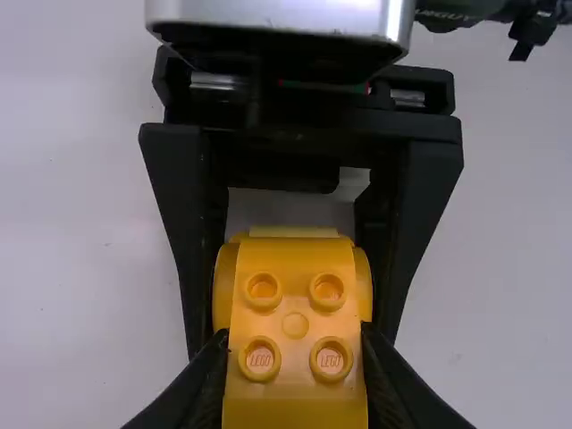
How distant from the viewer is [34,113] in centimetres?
19.7

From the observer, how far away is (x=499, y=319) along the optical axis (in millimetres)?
150

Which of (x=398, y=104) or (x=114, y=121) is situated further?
(x=114, y=121)

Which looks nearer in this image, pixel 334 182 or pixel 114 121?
pixel 334 182

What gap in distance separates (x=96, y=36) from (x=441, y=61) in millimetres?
239

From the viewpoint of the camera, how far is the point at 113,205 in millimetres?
169

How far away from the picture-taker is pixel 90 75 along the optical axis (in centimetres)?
21.6

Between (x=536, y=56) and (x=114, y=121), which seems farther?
(x=536, y=56)

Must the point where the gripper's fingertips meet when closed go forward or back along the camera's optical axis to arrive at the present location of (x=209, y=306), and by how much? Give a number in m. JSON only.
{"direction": "forward", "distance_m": 0.019}

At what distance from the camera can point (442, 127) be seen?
10.6cm

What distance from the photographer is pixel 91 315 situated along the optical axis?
142mm

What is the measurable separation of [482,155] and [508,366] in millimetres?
114

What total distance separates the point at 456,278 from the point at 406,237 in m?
0.066

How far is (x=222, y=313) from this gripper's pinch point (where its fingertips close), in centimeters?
2.2

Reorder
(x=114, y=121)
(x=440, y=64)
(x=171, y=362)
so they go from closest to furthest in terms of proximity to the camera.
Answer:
(x=171, y=362) < (x=114, y=121) < (x=440, y=64)

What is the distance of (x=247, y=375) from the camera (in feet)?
0.260

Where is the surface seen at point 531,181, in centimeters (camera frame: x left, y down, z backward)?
(-13.1, -2.0, -19.0)

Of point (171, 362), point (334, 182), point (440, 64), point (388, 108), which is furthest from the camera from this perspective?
point (440, 64)

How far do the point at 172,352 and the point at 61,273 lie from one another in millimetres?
62

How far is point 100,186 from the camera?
17.4 centimetres

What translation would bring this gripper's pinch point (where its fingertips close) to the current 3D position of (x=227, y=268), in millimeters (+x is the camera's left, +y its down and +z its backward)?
(20, -19, -10)

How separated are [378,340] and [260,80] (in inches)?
3.00

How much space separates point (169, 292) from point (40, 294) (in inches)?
2.09

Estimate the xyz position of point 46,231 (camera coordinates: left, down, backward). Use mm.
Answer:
(114, 6, -160)

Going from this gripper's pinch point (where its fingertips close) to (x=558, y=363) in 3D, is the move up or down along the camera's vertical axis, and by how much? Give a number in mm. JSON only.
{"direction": "down", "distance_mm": 25}

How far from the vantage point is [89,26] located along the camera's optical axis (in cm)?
24.1

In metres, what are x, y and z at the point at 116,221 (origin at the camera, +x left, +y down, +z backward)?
(0.084, 0.002, -0.164)
